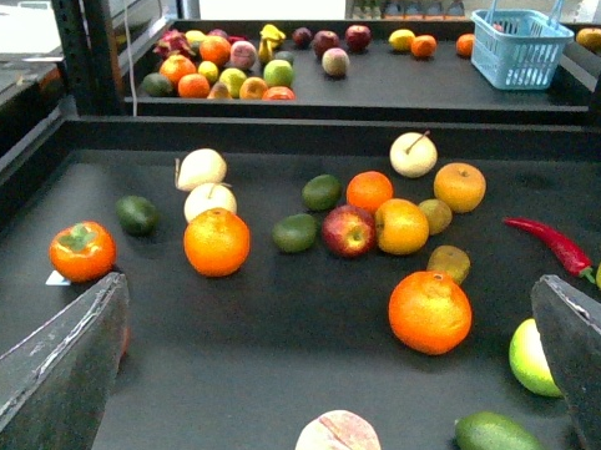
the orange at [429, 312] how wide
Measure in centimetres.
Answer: Around 9.8 cm
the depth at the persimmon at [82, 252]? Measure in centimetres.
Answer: Around 69.2 cm
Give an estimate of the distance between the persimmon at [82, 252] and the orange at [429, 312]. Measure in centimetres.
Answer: Around 46.9 cm
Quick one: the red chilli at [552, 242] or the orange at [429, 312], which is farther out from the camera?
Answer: The red chilli
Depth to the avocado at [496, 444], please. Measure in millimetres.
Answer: Around 463 mm
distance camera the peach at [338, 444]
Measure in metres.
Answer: Around 0.456 m
